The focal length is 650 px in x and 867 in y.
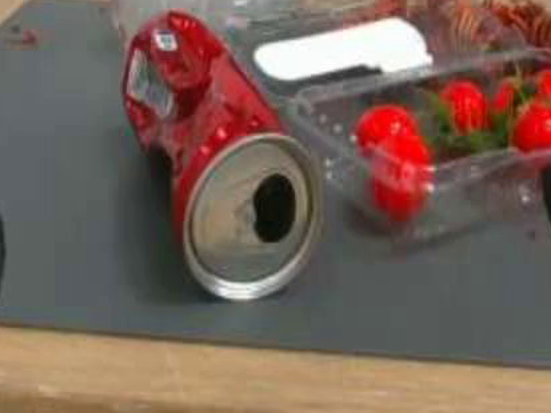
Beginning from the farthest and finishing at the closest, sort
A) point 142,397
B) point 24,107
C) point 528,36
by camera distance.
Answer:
point 528,36 → point 24,107 → point 142,397

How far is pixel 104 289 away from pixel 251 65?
0.181 m

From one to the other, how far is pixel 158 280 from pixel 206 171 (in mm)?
49

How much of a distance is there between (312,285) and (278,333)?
30mm

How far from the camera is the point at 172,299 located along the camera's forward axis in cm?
24.7

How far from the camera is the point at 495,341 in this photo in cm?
24.6

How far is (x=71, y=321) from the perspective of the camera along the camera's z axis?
0.758 feet

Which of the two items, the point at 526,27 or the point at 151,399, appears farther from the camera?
the point at 526,27

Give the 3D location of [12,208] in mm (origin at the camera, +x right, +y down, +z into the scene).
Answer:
(-119, 1, 286)

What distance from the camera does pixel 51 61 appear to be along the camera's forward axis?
44.0cm

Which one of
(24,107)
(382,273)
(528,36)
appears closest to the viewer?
(382,273)

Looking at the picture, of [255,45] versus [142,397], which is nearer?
[142,397]

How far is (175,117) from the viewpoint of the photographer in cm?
29.2

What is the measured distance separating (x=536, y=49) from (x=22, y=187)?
0.313 meters

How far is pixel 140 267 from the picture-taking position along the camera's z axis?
26.1 cm

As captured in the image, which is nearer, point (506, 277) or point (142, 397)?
point (142, 397)

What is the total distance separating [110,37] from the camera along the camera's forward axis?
495 mm

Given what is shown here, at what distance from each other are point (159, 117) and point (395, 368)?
14.2cm

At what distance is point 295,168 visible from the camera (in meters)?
0.241

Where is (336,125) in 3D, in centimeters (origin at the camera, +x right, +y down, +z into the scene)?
(3.0, -3.1, 33.3)

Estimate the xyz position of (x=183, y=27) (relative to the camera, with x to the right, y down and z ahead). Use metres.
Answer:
(-0.046, -0.068, 0.323)

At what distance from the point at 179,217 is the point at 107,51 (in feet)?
0.881

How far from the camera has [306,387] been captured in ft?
0.721
